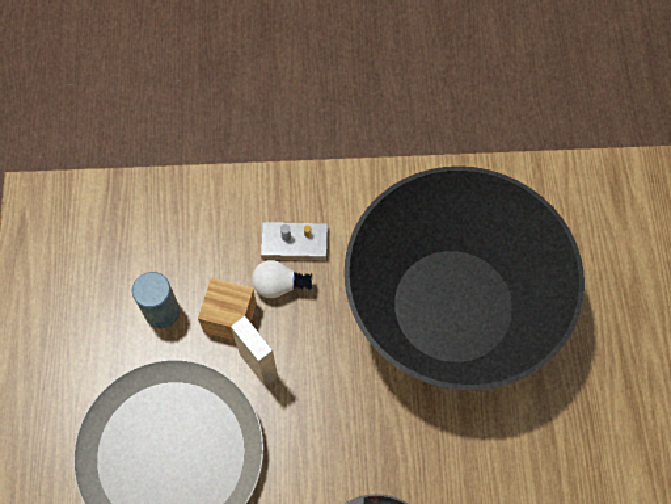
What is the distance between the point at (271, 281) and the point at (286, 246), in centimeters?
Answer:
5.1
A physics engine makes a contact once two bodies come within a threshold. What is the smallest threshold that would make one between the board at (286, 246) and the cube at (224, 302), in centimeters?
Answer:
4.4
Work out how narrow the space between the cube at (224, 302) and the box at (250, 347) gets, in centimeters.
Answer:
0.7
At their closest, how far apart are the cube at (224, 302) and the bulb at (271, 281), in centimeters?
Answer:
0.5
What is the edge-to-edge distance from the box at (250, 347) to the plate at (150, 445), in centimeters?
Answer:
1.9
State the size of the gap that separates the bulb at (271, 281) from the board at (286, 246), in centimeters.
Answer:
1.0
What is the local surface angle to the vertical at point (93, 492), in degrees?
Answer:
54
